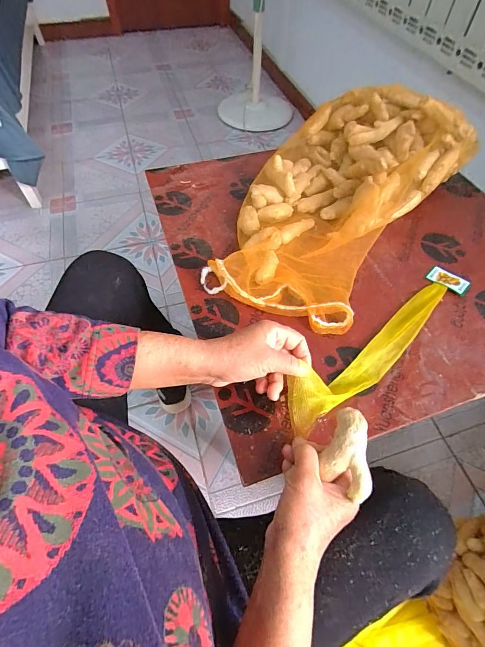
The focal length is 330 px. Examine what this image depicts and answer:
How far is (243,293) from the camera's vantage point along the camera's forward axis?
0.47 m

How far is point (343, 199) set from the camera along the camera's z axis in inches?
23.61

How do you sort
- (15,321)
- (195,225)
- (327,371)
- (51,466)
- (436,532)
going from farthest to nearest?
1. (195,225)
2. (327,371)
3. (436,532)
4. (15,321)
5. (51,466)

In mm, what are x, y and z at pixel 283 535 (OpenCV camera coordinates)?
(34, 178, 280)

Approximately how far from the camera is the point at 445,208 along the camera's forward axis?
2.089ft

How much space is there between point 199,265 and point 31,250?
0.99 meters

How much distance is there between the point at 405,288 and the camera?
1.728 ft

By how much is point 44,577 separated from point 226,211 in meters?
0.56

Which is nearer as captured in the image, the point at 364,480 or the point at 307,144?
the point at 364,480

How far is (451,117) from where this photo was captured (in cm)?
55.8

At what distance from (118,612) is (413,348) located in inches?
17.49

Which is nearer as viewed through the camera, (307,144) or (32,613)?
(32,613)

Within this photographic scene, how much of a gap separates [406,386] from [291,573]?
0.27 meters

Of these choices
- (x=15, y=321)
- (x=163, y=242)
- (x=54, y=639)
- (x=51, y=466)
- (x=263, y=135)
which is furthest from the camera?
(x=263, y=135)

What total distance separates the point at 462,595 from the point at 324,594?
1.469 ft

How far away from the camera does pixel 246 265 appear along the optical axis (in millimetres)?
503

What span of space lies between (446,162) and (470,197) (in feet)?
0.47

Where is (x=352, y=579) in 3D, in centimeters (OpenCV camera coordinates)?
(10.6, 24.7, 32.2)

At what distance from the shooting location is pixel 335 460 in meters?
0.32

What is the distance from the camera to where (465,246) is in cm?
58.1

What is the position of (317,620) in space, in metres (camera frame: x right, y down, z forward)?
(0.070, 0.277, 0.312)

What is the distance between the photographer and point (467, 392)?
429 mm

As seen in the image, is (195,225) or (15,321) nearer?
(15,321)
